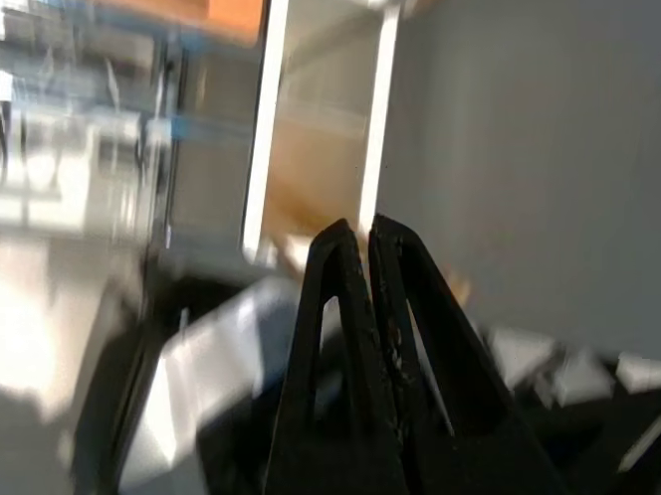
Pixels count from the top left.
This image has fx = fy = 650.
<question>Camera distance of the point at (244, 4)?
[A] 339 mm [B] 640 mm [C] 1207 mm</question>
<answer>A</answer>
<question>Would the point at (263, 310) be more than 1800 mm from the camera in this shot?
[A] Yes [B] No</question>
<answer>B</answer>
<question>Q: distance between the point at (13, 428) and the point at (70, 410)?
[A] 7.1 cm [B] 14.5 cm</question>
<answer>A</answer>
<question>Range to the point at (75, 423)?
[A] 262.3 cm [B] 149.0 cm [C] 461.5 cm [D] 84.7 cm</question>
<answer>D</answer>
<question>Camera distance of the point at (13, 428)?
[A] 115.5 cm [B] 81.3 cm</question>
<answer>B</answer>
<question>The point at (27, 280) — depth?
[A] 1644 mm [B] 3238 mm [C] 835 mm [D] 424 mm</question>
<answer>C</answer>
